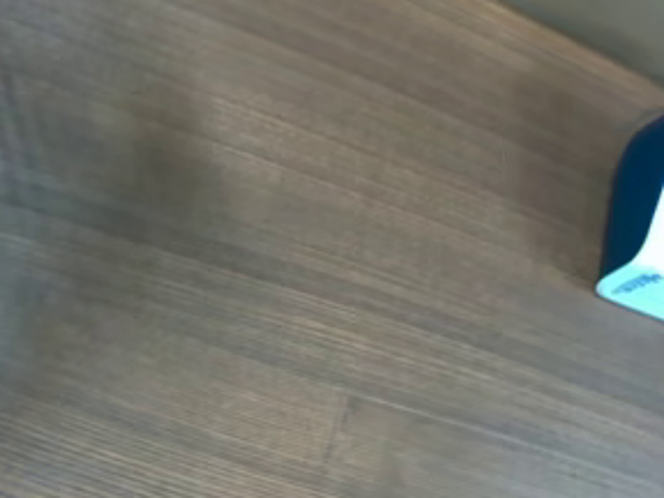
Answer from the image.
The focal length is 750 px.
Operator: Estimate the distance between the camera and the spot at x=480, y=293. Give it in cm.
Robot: About 44.4 cm.
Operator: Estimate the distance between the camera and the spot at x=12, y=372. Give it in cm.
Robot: About 36.3 cm.
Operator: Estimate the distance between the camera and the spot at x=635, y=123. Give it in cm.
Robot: About 51.1 cm.
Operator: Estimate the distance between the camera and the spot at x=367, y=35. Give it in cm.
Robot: About 46.5 cm.
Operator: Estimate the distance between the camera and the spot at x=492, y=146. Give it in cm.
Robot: About 47.2 cm.
